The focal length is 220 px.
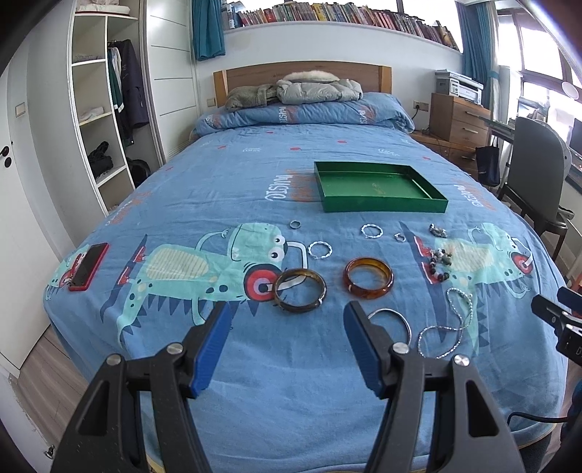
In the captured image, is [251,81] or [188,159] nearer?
[188,159]

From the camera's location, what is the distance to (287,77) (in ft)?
4.347

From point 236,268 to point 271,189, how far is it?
10.06 inches

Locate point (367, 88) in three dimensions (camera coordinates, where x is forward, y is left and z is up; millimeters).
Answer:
(1497, -684, 1354)

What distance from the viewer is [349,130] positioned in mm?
1145

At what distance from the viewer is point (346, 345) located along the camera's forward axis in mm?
246

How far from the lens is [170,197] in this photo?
0.587m

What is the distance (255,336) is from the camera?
0.867 feet

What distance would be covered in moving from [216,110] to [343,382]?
1.756 metres

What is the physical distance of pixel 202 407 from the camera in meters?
0.171

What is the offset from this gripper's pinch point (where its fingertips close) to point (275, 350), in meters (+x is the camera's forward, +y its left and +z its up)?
(0.118, 0.014, -0.092)

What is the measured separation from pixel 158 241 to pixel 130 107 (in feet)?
4.151

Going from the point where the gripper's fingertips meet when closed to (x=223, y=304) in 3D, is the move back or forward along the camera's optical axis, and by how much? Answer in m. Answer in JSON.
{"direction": "back", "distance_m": 0.024}

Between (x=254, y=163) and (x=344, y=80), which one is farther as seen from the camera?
(x=344, y=80)

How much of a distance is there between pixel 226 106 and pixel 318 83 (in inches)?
26.79

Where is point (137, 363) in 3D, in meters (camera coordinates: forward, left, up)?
(0.063, 0.059, -0.046)

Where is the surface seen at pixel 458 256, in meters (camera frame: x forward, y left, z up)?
(0.325, -0.316, -0.021)

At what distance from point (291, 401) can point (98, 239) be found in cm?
64.1

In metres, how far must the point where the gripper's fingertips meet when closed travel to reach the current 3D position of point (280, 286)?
0.194

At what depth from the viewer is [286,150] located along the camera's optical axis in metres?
0.807

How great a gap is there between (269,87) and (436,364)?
1727 millimetres

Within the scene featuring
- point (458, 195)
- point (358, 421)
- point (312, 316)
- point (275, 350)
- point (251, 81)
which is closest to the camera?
point (358, 421)

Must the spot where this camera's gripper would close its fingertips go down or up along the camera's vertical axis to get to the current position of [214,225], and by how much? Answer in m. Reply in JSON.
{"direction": "up", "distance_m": 0.076}

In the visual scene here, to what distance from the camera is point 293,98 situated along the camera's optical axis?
49.09 inches

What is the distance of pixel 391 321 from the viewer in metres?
0.260

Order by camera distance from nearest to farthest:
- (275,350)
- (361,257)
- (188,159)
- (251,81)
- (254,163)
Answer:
(275,350) < (361,257) < (254,163) < (188,159) < (251,81)

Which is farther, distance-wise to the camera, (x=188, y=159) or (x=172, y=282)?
(x=188, y=159)
